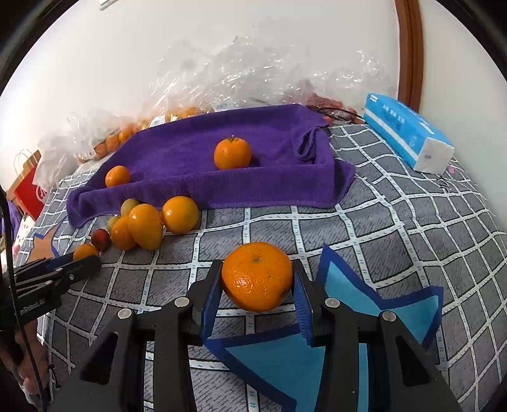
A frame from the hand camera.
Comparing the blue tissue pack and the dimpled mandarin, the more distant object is the blue tissue pack.
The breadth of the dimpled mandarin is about 1.5 in.
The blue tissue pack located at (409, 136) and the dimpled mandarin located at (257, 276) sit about 10.0 in from each other.
